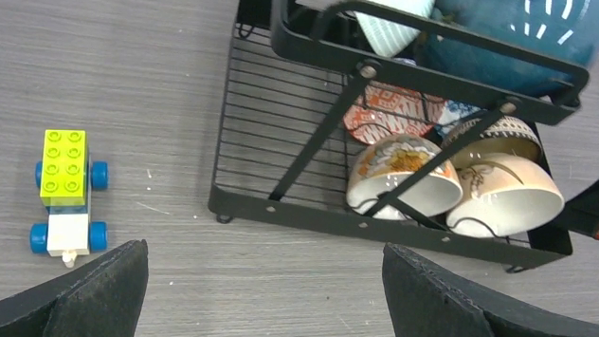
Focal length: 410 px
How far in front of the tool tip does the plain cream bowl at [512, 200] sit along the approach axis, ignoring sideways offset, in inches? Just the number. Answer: 7.8
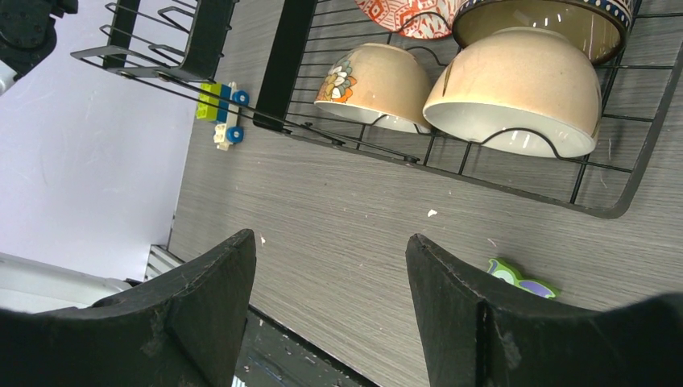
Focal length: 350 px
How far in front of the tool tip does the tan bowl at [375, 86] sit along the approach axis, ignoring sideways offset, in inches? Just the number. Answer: 6.6
